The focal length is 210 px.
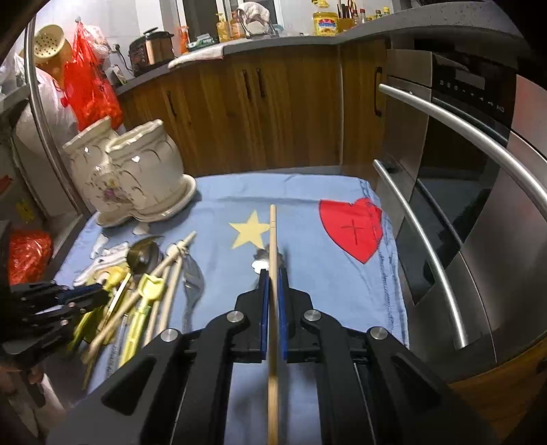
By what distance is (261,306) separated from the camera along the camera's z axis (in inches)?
3.38

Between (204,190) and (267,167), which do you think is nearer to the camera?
(204,190)

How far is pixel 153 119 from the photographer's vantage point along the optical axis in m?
0.912

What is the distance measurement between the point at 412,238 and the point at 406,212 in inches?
3.49

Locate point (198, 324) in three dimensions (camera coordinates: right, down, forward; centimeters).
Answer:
(-5.8, 8.0, 14.8)

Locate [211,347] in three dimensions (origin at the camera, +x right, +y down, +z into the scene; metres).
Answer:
(-0.020, 0.042, 0.061)

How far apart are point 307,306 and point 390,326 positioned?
88 millimetres

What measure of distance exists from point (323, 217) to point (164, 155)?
0.617ft

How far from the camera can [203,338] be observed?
65mm

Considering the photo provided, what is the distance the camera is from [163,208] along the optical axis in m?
0.233

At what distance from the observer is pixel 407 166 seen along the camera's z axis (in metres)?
0.400

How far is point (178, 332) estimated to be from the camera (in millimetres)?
67

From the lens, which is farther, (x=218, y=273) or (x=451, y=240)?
(x=451, y=240)

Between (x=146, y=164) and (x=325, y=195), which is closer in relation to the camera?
(x=146, y=164)

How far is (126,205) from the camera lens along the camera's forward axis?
0.237 meters

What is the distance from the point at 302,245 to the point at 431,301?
333mm

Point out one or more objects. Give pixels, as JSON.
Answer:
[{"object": "chopstick", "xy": [272, 274]}]

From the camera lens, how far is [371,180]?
65.3cm
